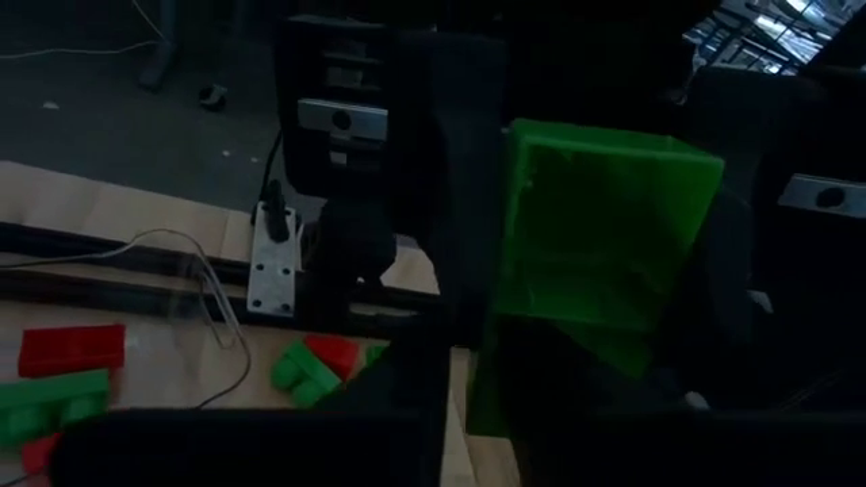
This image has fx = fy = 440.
required lateral move for the red bar seen at 61,351: left
tool tip to the red bar seen at 61,351 along axis: 18.8cm
